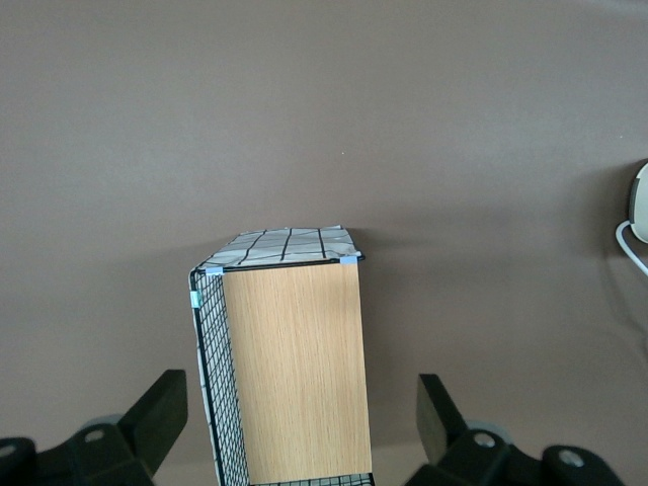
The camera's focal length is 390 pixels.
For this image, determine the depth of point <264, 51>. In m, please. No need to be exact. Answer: 0.54 m
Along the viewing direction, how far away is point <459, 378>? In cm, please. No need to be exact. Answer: 62 cm
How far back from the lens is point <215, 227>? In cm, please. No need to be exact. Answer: 57 cm
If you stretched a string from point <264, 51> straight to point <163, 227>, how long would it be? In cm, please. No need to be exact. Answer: 29 cm
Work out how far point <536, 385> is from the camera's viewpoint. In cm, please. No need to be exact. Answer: 62 cm
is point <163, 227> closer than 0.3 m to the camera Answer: no
